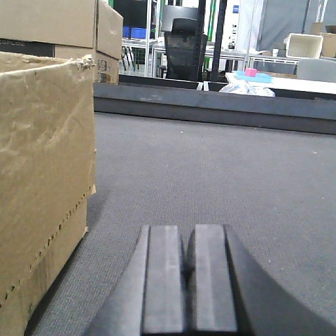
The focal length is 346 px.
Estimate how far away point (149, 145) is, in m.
0.734
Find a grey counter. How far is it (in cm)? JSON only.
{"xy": [255, 182], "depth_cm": 59.3}
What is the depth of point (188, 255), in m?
0.098
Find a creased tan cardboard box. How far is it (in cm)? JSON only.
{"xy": [24, 175], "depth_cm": 23.3}
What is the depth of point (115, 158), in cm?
64.9
